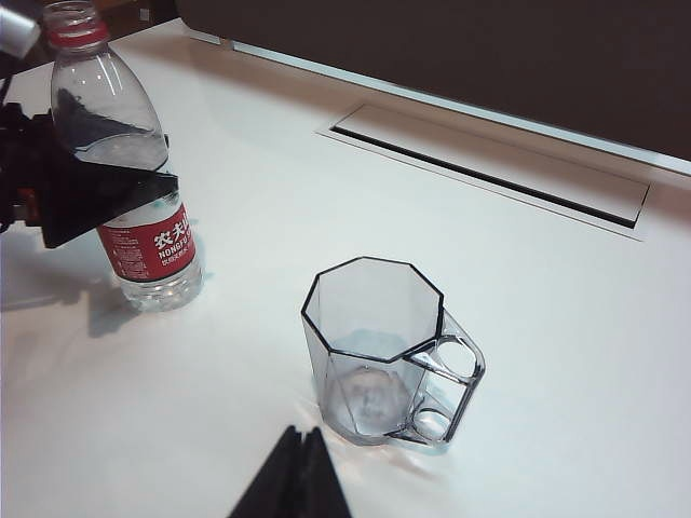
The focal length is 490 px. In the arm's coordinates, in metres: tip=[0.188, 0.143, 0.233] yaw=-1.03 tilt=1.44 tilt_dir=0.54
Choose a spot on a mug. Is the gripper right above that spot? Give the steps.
Mug: at (373, 344)
Spot straight below the gripper: below the picture
Gap right in the picture ≈ 0.026 m
Gap up in the picture ≈ 0.173 m
Picture right, in the arm's axes = (cos(yaw), sin(yaw)) = (cos(-1.03), sin(-1.03)) = (0.515, -0.857)
Picture up, in the arm's axes = (-sin(yaw), cos(yaw)) = (0.857, 0.515)
Move = gap right × picture right + gap up × picture up = 0.026 × (0.515, -0.857) + 0.173 × (0.857, 0.515) = (0.162, 0.067) m
New position = tip + move = (0.188, 0.143) + (0.162, 0.067) = (0.350, 0.210) m
Length of the move = √(0.162² + 0.067²) = 0.175 m
Lined up (within 0.02 m)? 0.175 ≥ 0.02, so no
